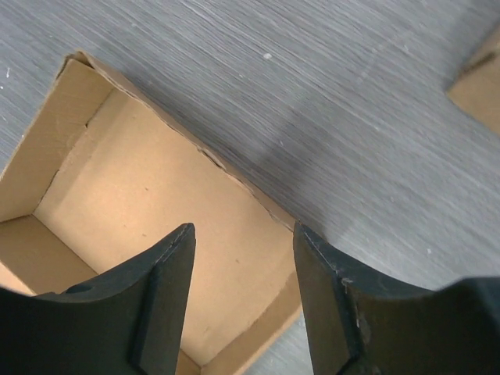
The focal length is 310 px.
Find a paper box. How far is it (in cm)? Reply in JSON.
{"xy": [105, 175], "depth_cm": 30.5}
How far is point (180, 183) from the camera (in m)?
0.290
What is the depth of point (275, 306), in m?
0.269
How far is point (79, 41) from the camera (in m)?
0.297
